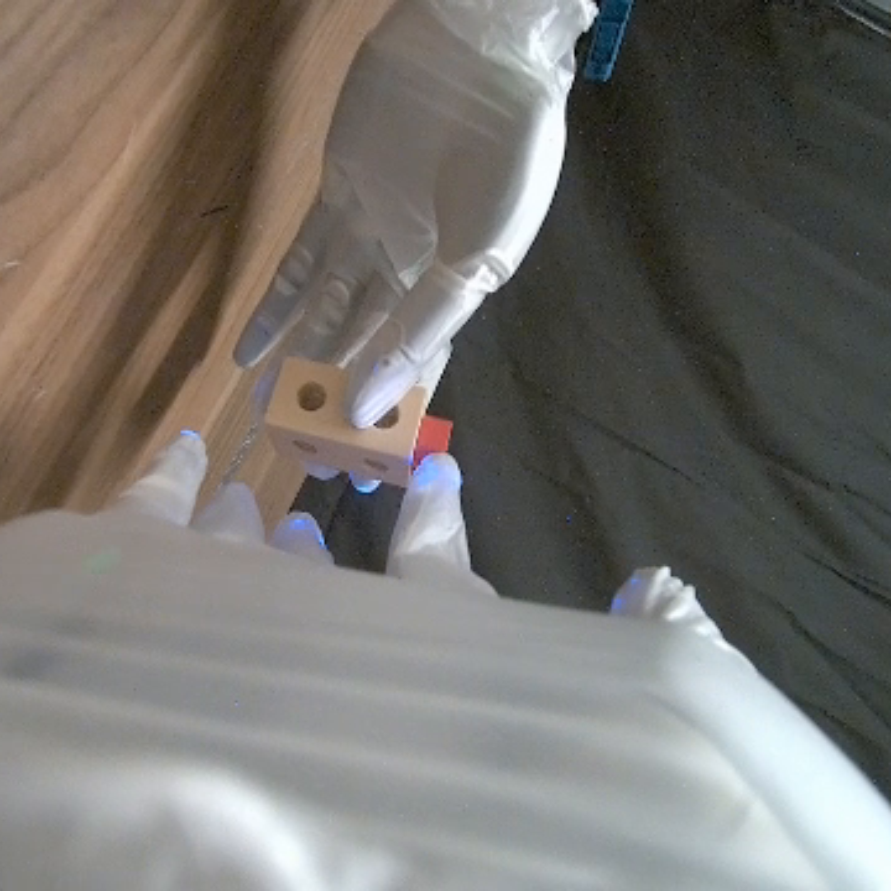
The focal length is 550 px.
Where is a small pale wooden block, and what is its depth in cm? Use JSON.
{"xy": [313, 431], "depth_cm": 21.4}
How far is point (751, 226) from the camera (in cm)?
78.6
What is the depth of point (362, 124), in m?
0.231
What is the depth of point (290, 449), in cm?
22.9
